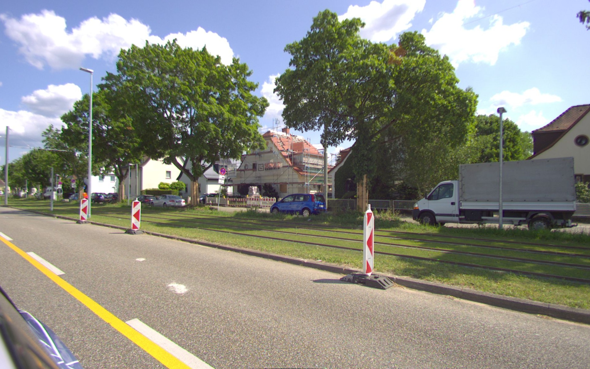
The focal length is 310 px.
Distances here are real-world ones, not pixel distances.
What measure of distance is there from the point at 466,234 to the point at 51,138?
57217mm

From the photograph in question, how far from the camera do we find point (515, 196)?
1197 cm

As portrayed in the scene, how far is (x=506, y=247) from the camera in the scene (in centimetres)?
856

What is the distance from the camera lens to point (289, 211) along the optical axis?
1957cm

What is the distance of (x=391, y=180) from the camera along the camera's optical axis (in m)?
26.4

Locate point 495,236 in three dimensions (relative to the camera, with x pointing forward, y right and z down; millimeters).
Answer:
(10623, 7094, 1800)

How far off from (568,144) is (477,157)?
659 centimetres

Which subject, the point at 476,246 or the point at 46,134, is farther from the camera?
the point at 46,134

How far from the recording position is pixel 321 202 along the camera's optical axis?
19165mm

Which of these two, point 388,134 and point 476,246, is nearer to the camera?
point 476,246

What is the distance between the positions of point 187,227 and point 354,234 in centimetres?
730

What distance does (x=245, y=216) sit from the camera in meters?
19.8

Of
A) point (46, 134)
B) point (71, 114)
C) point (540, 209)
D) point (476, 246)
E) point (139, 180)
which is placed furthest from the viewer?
point (139, 180)

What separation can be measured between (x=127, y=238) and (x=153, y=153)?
57.0 ft

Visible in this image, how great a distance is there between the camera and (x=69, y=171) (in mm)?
51521

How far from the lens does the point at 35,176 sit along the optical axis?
210ft

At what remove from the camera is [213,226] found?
14.6m

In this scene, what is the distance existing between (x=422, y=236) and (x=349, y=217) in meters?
5.34

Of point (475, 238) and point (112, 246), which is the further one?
point (475, 238)

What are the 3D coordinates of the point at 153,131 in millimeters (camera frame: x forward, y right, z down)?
(25946, -11591, -4264)

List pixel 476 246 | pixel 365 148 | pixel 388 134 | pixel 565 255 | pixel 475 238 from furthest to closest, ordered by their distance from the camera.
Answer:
pixel 388 134, pixel 365 148, pixel 475 238, pixel 476 246, pixel 565 255

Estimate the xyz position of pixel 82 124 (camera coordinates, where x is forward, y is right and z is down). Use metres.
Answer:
(37.53, -25.46, -6.95)

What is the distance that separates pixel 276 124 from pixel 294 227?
26843 mm
